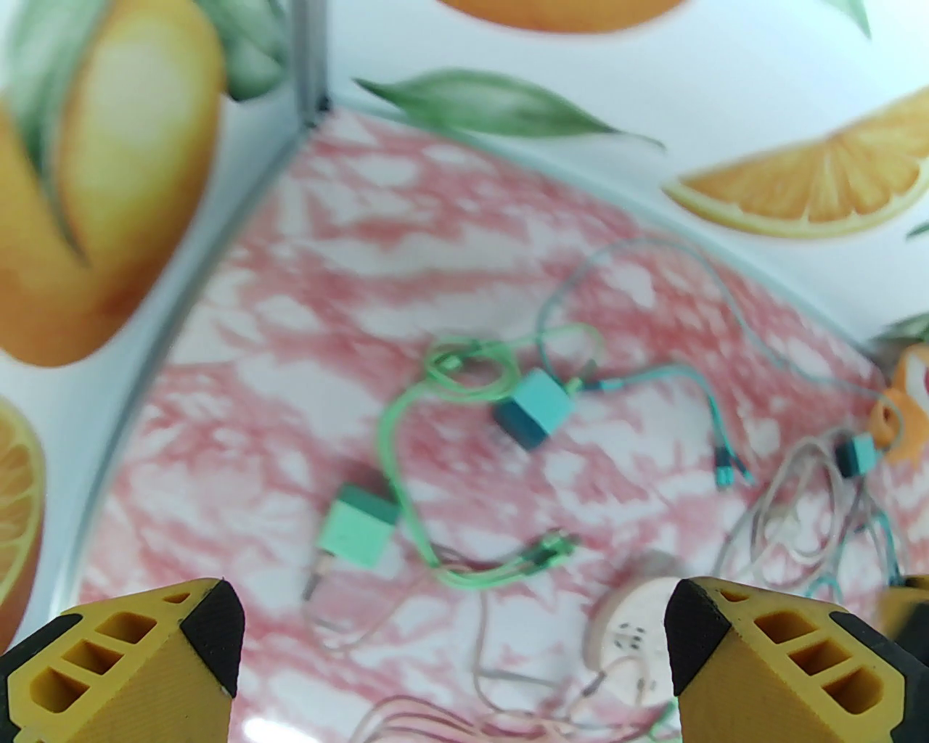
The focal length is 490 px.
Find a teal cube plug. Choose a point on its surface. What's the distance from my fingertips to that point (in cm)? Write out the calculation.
Where the fingertips would meet: at (425, 599), depth ≈ 9.2 cm
Teal cube plug: at (359, 524), depth ≈ 28.7 cm
Forward = object depth − fingertip depth = 28.7 − 9.2 = 19.5 cm
Right of the fingertips ≈ -5.1 cm
Down from the fingertips ≈ 4.7 cm
Distance = √(forward² + right² + down²) = √(19.5² + (-5.1)² + 4.7²) = 20.7 cm
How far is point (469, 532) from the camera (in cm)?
32.1
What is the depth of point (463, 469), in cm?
33.6
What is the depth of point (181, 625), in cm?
6.7
